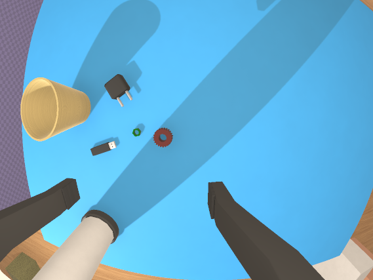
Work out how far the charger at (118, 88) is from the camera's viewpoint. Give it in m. Roughly 0.261 m.
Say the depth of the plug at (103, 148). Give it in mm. Maybe 293 mm.
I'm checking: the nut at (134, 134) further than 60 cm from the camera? No
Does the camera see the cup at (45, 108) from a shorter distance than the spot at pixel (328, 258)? Yes
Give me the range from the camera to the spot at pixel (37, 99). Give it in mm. 210 mm from the camera.
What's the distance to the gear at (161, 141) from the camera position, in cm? About 28.3 cm from the camera.
